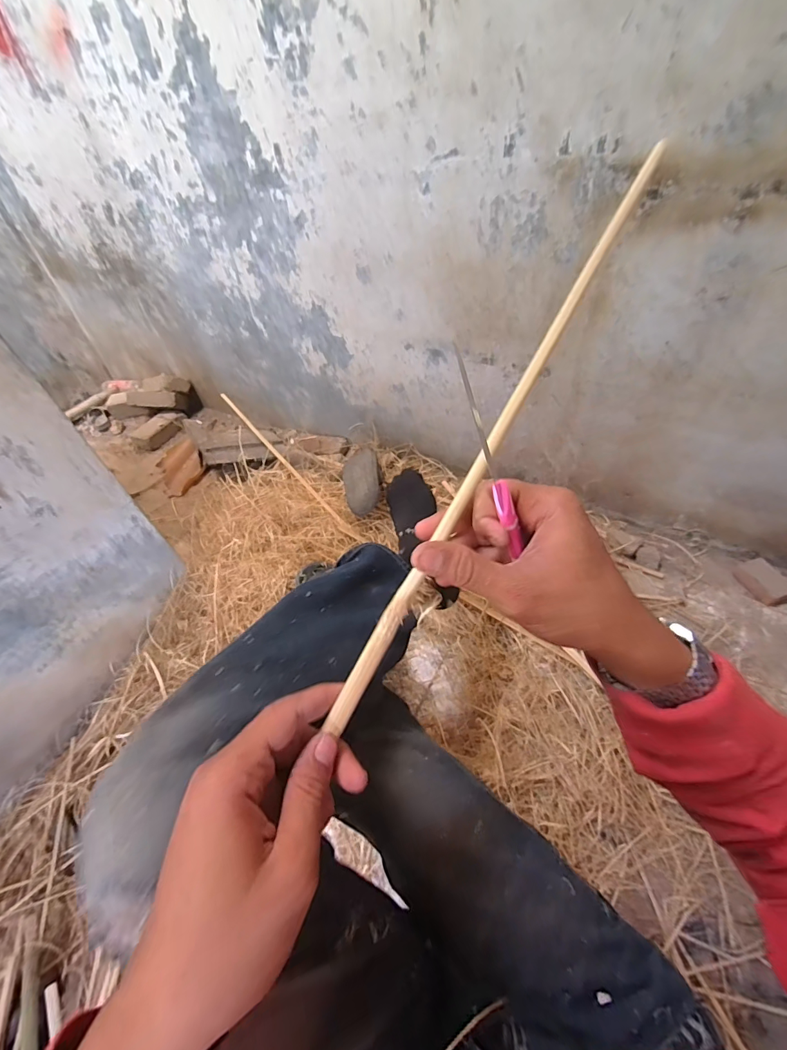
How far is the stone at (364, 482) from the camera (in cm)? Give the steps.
Edge pixels: (357, 449), (368, 515)
Physical size ≈ 20.0 cm
Size in the image = sqrt((368 - 357)^2 + (515 - 449)^2) = 67 px
Focal length ≈ 420 px
Depth = focal length * physical size / size in the image = 420 * 20.0 / 67 = 125.4 cm
